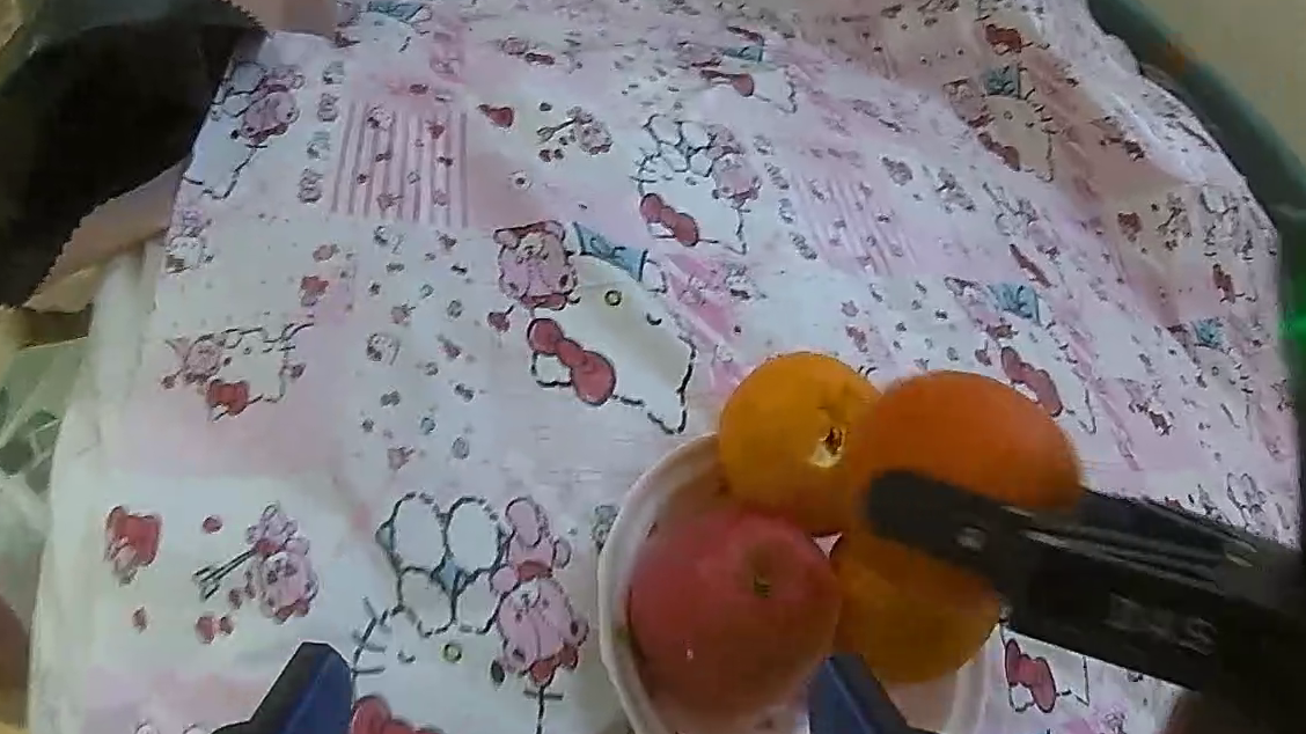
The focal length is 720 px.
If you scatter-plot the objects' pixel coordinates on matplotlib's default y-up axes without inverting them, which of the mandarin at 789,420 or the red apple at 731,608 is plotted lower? the mandarin
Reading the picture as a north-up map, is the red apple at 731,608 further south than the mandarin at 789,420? yes
